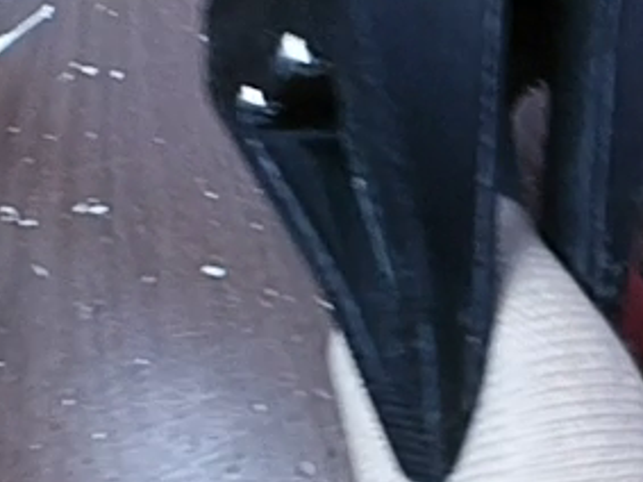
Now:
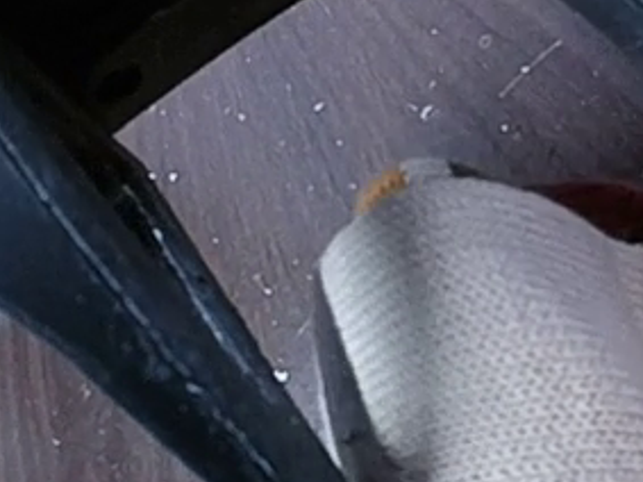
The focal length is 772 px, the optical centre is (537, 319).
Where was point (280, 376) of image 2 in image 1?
[214, 271]
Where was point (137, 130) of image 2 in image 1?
[80, 23]
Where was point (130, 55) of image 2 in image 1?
moved
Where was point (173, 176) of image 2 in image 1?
[117, 73]
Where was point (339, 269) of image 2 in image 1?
moved
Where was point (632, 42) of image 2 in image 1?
moved
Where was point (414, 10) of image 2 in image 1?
out of view
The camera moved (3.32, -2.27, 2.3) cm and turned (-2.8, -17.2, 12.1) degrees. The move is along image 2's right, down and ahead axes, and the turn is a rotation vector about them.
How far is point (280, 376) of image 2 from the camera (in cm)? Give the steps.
Match in image 1: (214, 271)
Lens distortion: too large to triangulate
Depth ≈ 16.8 cm
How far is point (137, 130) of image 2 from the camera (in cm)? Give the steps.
Match in image 1: (80, 23)
Lens distortion: too large to triangulate
Depth ≈ 24.9 cm
